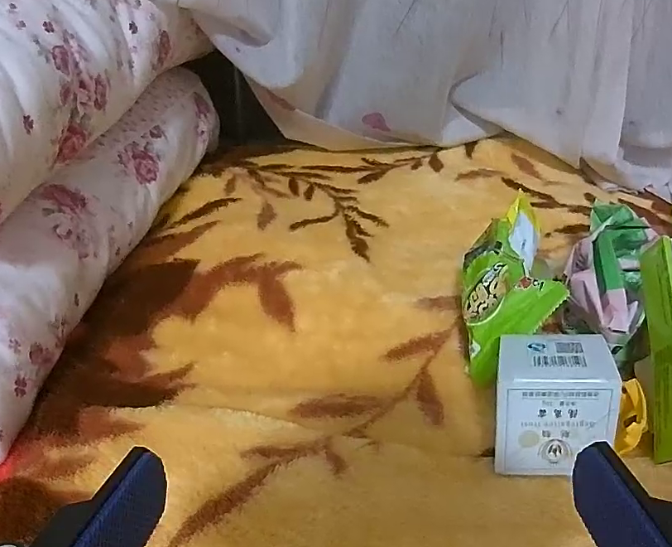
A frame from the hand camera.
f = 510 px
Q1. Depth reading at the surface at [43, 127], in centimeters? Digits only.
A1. 26.7

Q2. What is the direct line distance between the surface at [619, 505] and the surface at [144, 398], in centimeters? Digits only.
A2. 29.2

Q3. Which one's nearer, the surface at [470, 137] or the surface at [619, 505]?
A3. surface at [619, 505]

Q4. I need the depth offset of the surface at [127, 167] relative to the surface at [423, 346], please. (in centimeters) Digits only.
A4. 7.1

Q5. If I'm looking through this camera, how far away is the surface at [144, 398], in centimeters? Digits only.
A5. 30.8

